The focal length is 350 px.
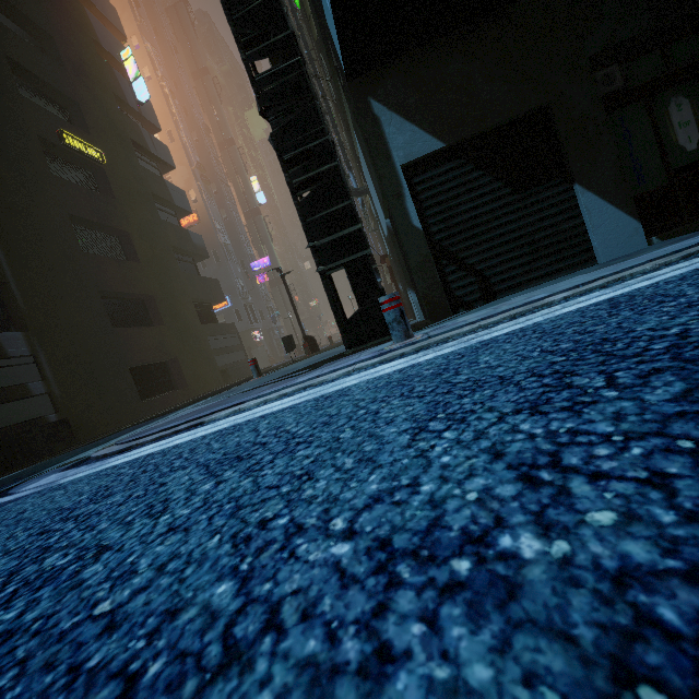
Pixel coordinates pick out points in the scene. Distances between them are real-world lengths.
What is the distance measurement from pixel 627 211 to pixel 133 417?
14.7 meters

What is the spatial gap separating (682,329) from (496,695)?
1.31 meters

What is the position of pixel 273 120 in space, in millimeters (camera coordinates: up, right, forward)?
(3731, -1238, 5699)

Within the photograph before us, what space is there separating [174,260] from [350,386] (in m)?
19.2

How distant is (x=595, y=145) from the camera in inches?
201

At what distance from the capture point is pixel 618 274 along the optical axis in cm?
317

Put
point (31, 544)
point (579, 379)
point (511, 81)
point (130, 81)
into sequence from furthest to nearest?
point (130, 81), point (511, 81), point (31, 544), point (579, 379)

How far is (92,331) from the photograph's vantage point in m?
12.2

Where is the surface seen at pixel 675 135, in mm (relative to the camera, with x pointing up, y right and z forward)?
(3238, 4945, 5301)

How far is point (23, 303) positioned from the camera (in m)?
10.2

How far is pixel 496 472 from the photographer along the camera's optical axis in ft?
2.27

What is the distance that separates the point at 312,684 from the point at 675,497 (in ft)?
1.70

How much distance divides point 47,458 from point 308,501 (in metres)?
10.8

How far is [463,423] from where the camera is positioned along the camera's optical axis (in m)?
1.01

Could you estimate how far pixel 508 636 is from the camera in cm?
37

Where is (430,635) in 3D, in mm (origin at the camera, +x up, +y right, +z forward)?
(-329, 94, 402)

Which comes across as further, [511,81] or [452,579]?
[511,81]

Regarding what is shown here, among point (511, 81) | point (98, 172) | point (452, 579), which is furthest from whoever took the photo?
point (98, 172)

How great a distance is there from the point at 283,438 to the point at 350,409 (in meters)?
0.35

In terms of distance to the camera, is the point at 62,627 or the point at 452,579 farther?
the point at 62,627

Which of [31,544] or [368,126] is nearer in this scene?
[31,544]

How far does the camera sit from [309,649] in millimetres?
442

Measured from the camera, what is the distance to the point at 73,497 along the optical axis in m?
2.07
